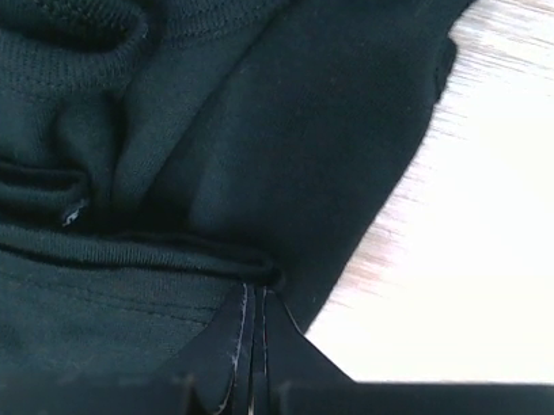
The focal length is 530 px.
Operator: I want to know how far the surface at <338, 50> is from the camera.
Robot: 126 mm
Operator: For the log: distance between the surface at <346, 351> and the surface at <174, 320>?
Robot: 61 mm
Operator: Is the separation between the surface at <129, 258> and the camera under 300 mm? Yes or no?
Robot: yes
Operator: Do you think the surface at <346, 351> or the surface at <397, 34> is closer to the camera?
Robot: the surface at <397, 34>
